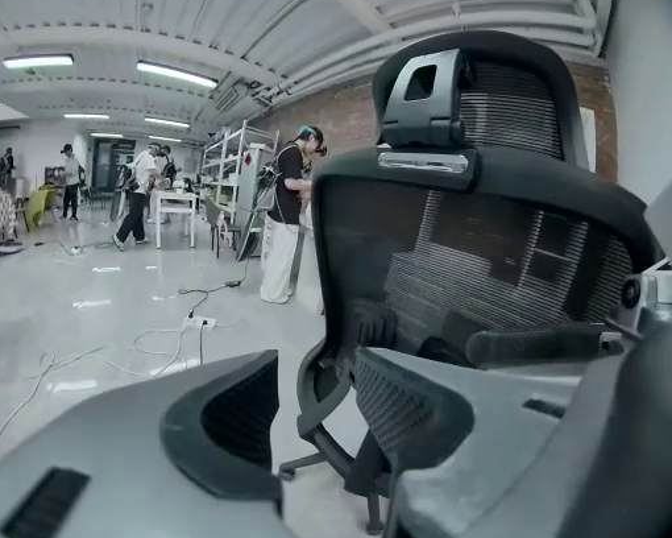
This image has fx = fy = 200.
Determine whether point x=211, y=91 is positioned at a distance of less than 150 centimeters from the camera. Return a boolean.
false
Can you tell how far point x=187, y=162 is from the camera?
Somewhere near 387.7 centimeters.
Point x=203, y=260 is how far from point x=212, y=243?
Best guess: 53.0 centimeters.
